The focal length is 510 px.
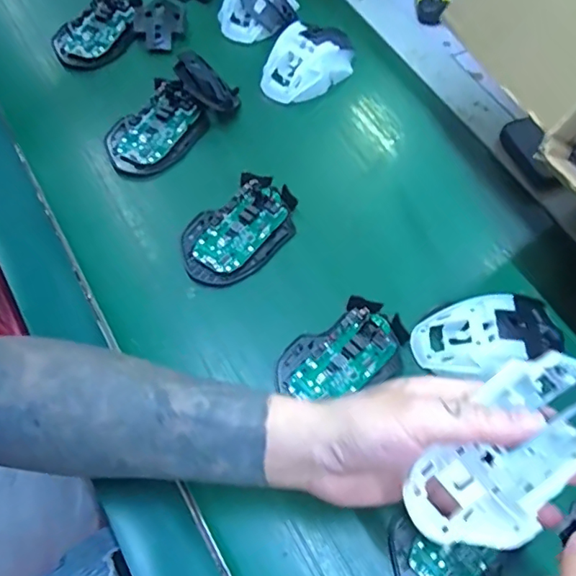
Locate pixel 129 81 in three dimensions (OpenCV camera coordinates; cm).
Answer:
(-17.3, -21.8, 60.8)

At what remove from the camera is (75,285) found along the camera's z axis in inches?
17.13

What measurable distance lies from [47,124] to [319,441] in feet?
1.811

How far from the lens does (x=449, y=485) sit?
0.841ft

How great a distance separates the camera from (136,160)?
49.9cm

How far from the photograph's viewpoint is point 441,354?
1.263ft

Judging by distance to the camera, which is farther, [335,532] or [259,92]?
[259,92]

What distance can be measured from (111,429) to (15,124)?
494mm

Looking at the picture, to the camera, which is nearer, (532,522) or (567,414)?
(532,522)

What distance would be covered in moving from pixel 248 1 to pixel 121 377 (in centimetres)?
47.1

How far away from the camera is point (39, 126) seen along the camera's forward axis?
640 mm

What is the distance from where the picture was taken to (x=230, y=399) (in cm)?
28.3

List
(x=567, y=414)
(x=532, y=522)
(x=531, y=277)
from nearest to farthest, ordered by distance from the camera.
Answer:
(x=532, y=522) < (x=567, y=414) < (x=531, y=277)

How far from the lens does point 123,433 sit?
0.281 meters

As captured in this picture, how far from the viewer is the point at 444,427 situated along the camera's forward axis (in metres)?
0.234

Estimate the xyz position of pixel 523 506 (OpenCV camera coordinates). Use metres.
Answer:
(0.120, 0.112, 0.241)

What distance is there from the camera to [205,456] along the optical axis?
0.917 ft

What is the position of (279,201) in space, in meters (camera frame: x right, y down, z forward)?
(-0.007, -0.072, 0.469)

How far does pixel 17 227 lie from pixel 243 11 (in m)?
0.337

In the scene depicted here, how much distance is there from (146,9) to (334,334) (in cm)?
43.8

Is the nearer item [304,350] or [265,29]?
[304,350]

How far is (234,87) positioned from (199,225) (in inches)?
6.61

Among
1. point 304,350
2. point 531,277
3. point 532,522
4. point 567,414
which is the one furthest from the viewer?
point 531,277
